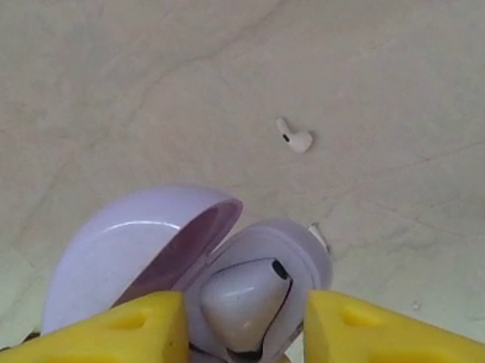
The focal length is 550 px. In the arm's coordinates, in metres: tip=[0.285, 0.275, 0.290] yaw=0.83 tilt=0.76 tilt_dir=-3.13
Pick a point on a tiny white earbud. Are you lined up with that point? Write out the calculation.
Tiny white earbud: pixel (294, 139)
Spot straight below the gripper: (242, 321)
Gap right in the image ≈ -0.131 m (as if seen from straight overhead; perspective puts the point's pixel right of the landing spot)
Gap up in the image ≈ 0.038 m
Image right, in the arm's axes = (cos(yaw), sin(yaw)) = (cos(0.83), sin(0.83)) = (0.675, 0.738)
Image up, in the arm's axes = (-sin(yaw), cos(yaw)) = (-0.738, 0.675)
Move = gap right × image right + gap up × image up = -0.131 × (0.675, 0.738) + 0.038 × (-0.738, 0.675) = (-0.116, -0.071) m
Goal = tip + move = (0.285, 0.275) + (-0.116, -0.071) = (0.169, 0.204) m
Length of the move = √((-0.116)² + (-0.071)²) = 0.136 m
Lined up (within 0.02 m)? 0.136 ≥ 0.02, so no
